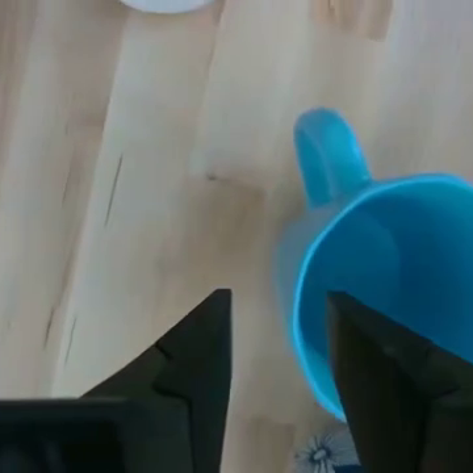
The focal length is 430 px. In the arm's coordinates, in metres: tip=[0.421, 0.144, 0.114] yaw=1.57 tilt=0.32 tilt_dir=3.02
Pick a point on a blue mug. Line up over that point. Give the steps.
Blue mug: at (413, 242)
Going straight down, the gripper lands at: (260, 259)
Offset right in the image ≈ 0.068 m
Offset up in the image ≈ 0.011 m
Image right, in the arm's axes = (cos(yaw), sin(yaw)) = (cos(1.57), sin(1.57)) = (0.001, 1.000)
Image up, in the arm's axes = (-sin(yaw), cos(yaw)) = (-1.000, 0.001)
Move = offset right * image right + offset up * image up = 0.068 * (0.001, 1.000) + 0.011 * (-1.000, 0.001) = (-0.011, 0.068) m
New position = tip + move = (0.421, 0.144) + (-0.011, 0.068) = (0.410, 0.212) m
Length of the move = sqrt((-0.011)^2 + 0.068^2) = 0.069 m
Already lined up (within 0.02 m)? 0.069 >= 0.02, so no
